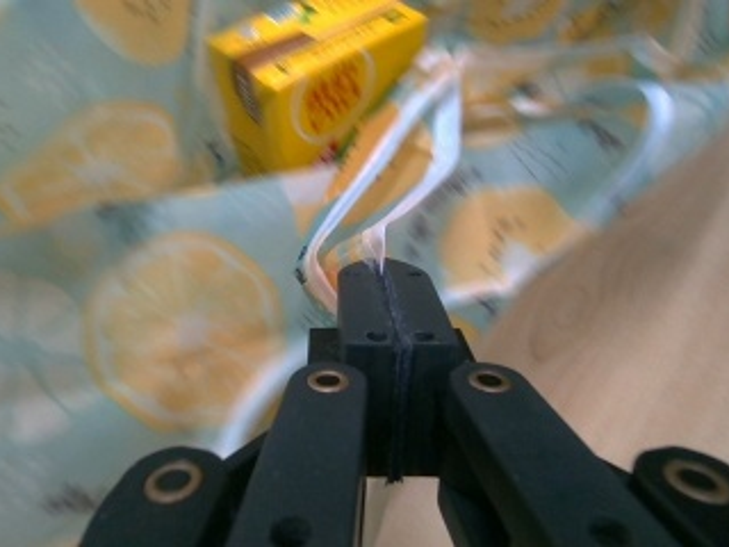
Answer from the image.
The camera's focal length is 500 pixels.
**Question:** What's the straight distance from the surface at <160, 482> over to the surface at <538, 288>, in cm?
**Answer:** Approximately 20.5 centimeters

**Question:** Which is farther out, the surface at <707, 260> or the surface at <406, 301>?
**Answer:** The surface at <707, 260>

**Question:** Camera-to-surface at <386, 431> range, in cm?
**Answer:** Approximately 8.0 centimeters

